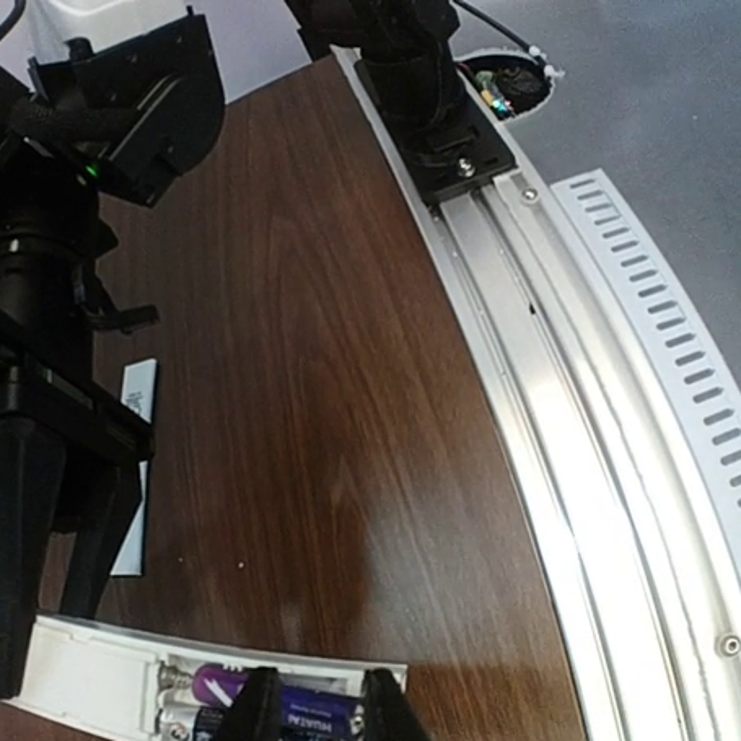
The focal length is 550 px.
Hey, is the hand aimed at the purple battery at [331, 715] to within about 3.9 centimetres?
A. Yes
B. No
A
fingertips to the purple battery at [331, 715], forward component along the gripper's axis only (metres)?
0.007 metres.
